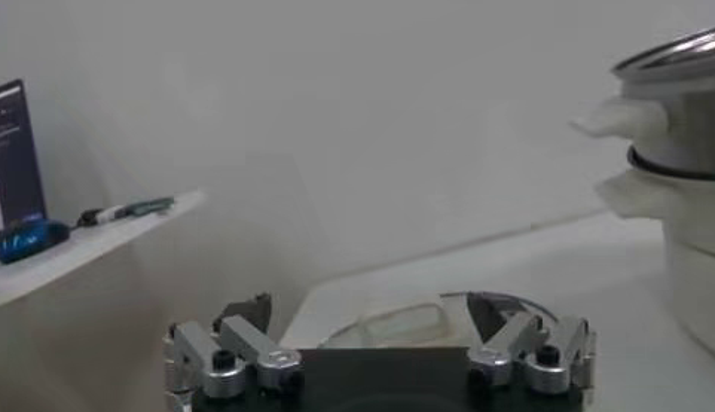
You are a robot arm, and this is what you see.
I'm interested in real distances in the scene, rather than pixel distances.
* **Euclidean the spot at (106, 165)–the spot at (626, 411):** 81 cm.
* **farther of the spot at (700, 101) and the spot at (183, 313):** The spot at (183, 313).
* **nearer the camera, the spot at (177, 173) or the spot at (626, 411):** The spot at (626, 411).
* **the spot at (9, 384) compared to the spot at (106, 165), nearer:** The spot at (106, 165).
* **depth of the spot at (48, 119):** 82 cm.
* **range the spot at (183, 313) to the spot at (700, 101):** 81 cm.
